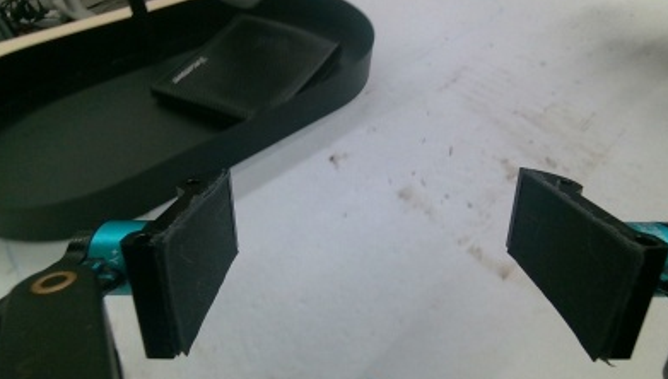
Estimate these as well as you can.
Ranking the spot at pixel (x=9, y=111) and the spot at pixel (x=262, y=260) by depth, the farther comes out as the spot at pixel (x=9, y=111).
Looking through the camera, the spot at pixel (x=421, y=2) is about 0.384 m away.
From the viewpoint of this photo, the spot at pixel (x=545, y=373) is 0.163 m away.
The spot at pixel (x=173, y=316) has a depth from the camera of 0.073 m.
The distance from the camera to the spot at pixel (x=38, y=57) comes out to 0.255 m.
